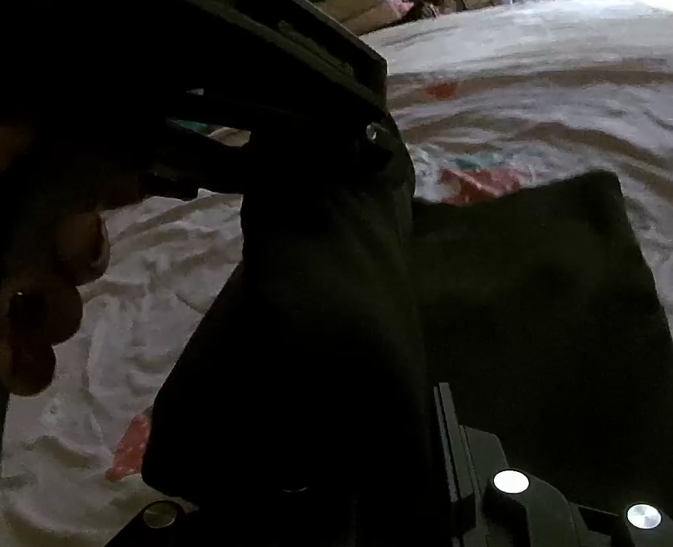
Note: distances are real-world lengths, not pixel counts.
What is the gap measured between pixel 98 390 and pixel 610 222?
0.365 metres

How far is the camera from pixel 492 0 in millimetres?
1917

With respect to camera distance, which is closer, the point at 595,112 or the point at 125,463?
the point at 125,463

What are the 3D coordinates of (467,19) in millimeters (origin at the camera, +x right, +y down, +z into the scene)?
(384, -809, 1171)

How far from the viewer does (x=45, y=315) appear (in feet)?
0.291

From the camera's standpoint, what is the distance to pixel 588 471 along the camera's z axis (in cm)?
11.8

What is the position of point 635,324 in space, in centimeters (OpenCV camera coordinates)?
(12.2, 2.1, 14.9)

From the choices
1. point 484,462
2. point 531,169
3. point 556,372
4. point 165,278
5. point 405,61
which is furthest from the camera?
point 405,61

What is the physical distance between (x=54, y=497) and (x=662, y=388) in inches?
13.11

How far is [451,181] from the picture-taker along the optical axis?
0.341 m

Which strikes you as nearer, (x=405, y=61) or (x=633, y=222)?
(x=633, y=222)

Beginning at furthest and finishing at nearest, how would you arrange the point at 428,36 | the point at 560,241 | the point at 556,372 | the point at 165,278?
the point at 428,36, the point at 165,278, the point at 560,241, the point at 556,372

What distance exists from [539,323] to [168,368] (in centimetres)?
23.9

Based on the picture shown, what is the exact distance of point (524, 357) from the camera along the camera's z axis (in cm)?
16.5

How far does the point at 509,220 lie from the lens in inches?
9.50

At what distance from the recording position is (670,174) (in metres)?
0.235

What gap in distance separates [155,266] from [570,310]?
390mm

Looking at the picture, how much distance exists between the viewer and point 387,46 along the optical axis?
111.1 centimetres

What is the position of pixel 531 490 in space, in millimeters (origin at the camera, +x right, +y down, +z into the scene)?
(35, 40, 68)

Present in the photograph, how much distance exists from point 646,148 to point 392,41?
106.6 centimetres

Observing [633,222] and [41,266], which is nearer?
[41,266]

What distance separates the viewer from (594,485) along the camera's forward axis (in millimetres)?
113

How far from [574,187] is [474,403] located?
15.3 centimetres
